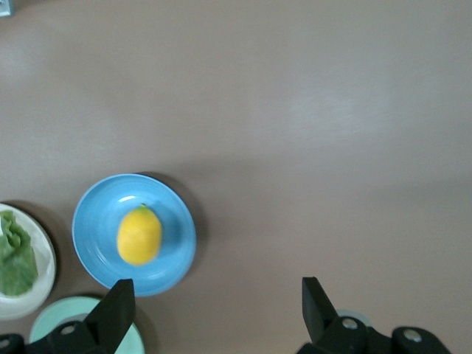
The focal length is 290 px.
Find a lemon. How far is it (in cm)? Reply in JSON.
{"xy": [139, 234], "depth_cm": 40.6}
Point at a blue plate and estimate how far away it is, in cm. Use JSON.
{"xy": [94, 222], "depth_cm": 45.9}
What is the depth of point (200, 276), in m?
0.469
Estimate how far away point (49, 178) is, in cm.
47.1
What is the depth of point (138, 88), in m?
0.442
